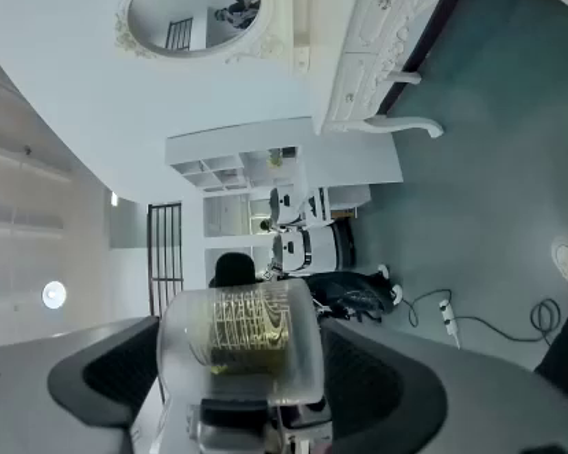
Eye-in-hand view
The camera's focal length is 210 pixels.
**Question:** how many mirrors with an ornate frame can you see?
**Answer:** just one

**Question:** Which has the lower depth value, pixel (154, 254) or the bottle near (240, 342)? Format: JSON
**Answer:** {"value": "bottle near (240, 342)"}

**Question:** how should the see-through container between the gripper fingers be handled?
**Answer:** grip it gently but firmly around its sides so it doesn't slip or get crushed.

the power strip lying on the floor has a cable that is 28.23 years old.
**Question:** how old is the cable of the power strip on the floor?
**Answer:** it's 28.23 years old.

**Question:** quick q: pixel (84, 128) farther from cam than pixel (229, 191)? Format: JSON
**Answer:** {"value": false}

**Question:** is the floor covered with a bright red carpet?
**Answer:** no, the floor is a smooth grey-green surface.

